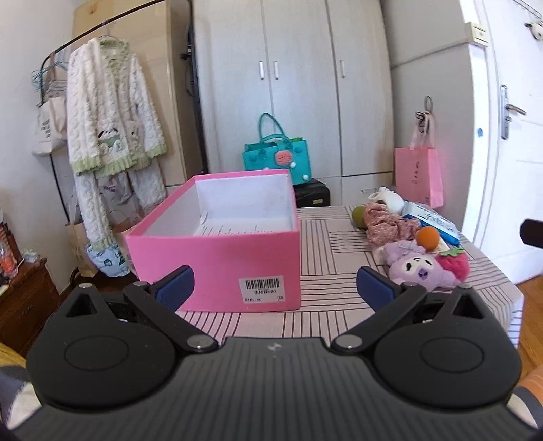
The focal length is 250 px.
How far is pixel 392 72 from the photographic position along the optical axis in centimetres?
120.7

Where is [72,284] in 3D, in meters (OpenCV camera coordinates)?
(-1.226, 0.457, 1.133)

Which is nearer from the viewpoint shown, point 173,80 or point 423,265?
point 423,265

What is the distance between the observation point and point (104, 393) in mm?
32

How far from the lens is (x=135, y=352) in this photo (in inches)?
1.83

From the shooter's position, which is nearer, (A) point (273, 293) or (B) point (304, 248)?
(A) point (273, 293)

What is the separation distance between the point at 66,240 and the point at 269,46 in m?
1.59

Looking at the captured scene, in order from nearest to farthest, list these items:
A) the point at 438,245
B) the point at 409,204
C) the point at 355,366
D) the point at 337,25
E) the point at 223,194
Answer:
1. the point at 355,366
2. the point at 438,245
3. the point at 409,204
4. the point at 223,194
5. the point at 337,25

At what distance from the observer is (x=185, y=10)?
1.17 meters

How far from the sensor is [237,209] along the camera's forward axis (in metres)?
0.54

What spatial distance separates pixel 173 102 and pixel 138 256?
119.7 cm

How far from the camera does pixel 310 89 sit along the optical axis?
117.7 cm

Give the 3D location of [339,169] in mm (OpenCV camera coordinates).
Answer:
(363, -220, 1346)

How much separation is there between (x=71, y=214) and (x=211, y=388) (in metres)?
1.61

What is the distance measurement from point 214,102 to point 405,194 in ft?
3.45

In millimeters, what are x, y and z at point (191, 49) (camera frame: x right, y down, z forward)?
(-426, -836, 1081)

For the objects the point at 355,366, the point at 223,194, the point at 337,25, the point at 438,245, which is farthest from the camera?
the point at 337,25

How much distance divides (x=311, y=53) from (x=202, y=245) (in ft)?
4.00

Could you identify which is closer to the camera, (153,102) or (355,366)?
(355,366)

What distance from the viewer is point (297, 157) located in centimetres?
111.7

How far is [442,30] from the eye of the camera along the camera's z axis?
663 mm

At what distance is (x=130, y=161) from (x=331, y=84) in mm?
1041

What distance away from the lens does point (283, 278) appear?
10.67 inches
